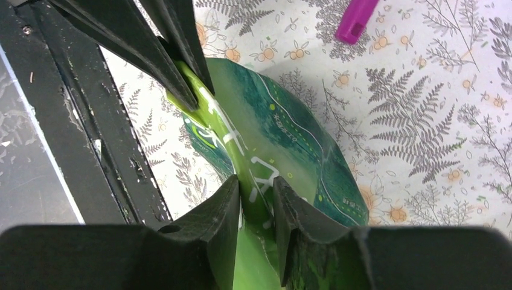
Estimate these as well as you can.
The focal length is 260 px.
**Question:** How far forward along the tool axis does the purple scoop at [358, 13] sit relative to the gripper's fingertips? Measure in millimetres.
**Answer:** About 201 millimetres, forward only.

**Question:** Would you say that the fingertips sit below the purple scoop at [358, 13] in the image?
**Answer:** Yes.

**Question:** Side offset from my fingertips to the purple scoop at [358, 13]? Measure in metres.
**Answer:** About 0.105 metres to the right.

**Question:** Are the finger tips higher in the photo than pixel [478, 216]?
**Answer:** Yes.

